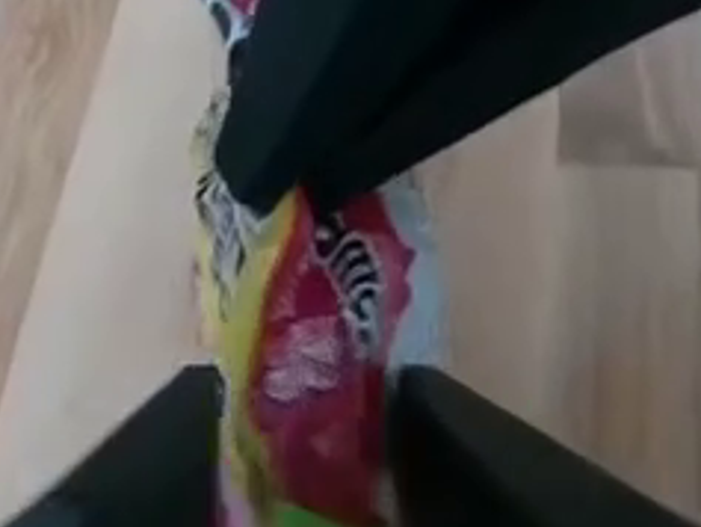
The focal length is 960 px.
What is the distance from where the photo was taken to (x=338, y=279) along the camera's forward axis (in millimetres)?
100

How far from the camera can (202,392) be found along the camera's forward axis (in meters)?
0.095

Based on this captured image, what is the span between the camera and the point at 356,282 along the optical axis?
0.101 metres

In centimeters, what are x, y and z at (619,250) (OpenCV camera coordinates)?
(6.1, -0.3, 23.1)

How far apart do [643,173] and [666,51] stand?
36 millimetres

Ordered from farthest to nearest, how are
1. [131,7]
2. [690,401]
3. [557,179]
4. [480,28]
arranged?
[131,7] → [557,179] → [690,401] → [480,28]

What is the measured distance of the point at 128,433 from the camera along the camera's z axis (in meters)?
0.085

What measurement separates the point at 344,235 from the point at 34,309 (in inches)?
6.50

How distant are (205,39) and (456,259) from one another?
101 millimetres

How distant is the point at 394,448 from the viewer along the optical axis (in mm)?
102

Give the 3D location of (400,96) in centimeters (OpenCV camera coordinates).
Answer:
(0.5, -1.8, 10.2)

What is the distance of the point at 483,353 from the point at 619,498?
0.487ft

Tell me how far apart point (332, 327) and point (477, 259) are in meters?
0.139

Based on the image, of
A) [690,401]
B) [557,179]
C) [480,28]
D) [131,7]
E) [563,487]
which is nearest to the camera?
[563,487]

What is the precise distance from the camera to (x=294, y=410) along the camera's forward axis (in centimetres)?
9.7

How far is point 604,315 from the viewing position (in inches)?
8.84

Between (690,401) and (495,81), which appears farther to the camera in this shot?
(690,401)

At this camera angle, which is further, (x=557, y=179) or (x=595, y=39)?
(x=557, y=179)

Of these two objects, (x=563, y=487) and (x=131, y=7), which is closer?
(x=563, y=487)

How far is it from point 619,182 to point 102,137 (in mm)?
138

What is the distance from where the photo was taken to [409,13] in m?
0.095

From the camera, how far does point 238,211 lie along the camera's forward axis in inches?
4.12

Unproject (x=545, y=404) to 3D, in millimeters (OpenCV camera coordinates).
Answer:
(42, 31, 218)
